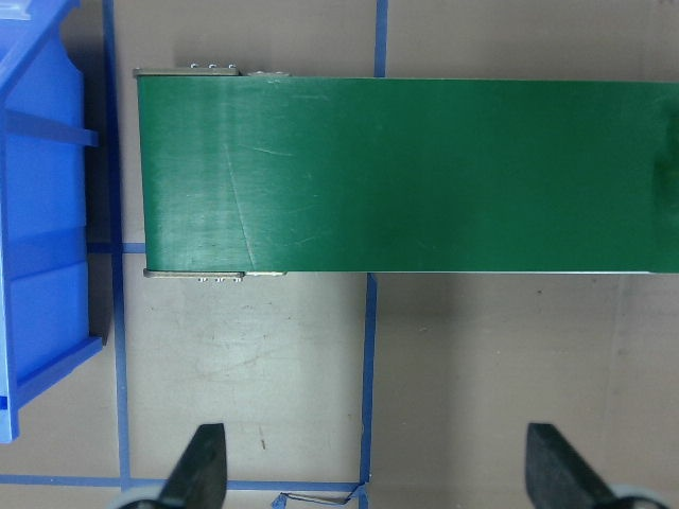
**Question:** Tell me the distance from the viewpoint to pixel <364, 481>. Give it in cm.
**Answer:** Its depth is about 49.3 cm.

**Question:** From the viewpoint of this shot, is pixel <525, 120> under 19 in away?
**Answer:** Yes.

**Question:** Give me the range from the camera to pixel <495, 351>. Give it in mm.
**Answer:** I'd estimate 477 mm.

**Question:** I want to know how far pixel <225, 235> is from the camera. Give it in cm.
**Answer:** Roughly 38.8 cm from the viewpoint.

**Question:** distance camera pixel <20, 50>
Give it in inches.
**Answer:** Close to 13.1 in.

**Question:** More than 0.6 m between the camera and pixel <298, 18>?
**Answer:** No.

